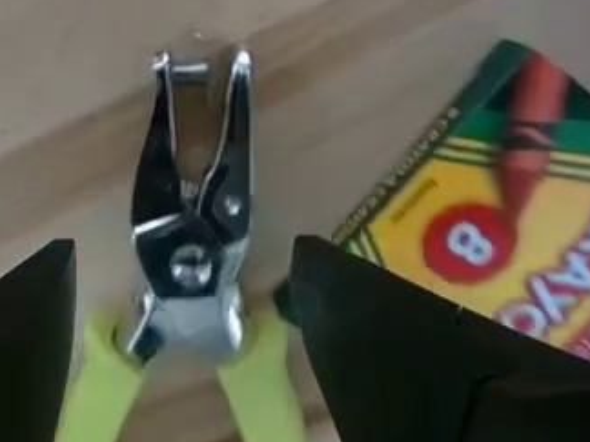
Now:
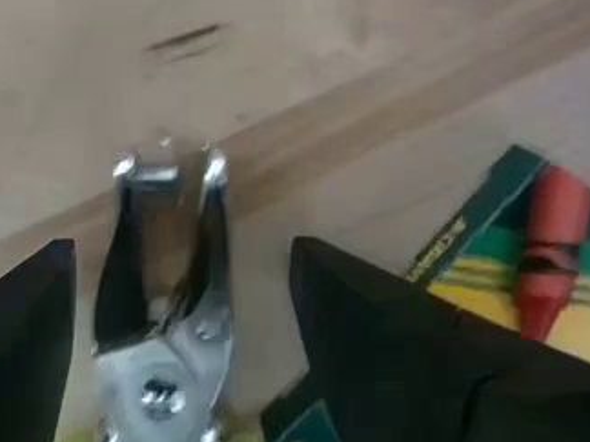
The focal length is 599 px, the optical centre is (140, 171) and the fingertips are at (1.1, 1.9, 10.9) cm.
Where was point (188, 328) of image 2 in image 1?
[215, 206]
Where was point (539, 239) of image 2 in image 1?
[523, 119]
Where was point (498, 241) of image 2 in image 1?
[486, 122]
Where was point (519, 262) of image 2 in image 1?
[505, 140]
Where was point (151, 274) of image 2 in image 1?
[183, 160]
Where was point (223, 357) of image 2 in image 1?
[245, 233]
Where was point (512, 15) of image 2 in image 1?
out of view
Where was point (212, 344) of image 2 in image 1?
[236, 220]
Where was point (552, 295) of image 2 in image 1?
[532, 168]
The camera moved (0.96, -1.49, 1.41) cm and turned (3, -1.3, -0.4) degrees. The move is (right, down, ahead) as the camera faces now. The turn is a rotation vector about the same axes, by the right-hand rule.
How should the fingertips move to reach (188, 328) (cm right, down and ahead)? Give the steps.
Same point in image 1: (215, 206)
Lens distortion: small
With the camera's turn undone = (215, 206) rotated by (-3, 1.3, 0.4) degrees = (229, 238)
Shift in y = 238 - 328 = -90 px
Pixels from centre = 238 - 171 = 67 px
Depth = (focal length * move down - pixels from centre * move ahead) / shift = (599 * (-1.49) - 67 * 1.41) / (-90) = (-892.51 - 94.47) / (-90) = -986.98 / (-90) = 11.0 cm
Right of the camera = (x - centre x) * depth / focal length = (188 - 140) * 11.0 / 599 = 0.9 cm
Down from the camera = (y - centre y) * depth / focal length = (328 - 171) * 11.0 / 599 = 2.9 cm
From the fingertips = (right, down, depth) - fingertips = (0.9, 2.9, 11.0) - (1.1, 1.9, 10.9) = (-0.2, 1.0, 0.1) cm
Between the fingers? maybe
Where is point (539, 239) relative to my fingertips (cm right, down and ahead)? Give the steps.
Same point in image 1: (523, 119)
Lens distortion: small
With the camera's turn undone = (523, 119) rotated by (-3, 1.3, 0.4) degrees = (541, 153)
Shift in y = 153 - 239 = -86 px
Pixels from centre = 153 - 171 = -18 px
Depth = (focal length * move down - pixels from centre * move ahead) / shift = (599 * (-1.49) - (-18) * 1.41) / (-86) = (-892.51 - (-25.38)) / (-86) = -867.13 / (-86) = 10.1 cm
Right of the camera = (x - centre x) * depth / focal length = (539 - 140) * 10.1 / 599 = 6.7 cm
Down from the camera = (y - centre y) * depth / focal length = (239 - 171) * 10.1 / 599 = 1.1 cm
From the fingertips = (right, down, depth) - fingertips = (6.7, 1.1, 10.1) - (1.1, 1.9, 10.9) = (5.6, -0.8, -0.8) cm
Between the fingers? no
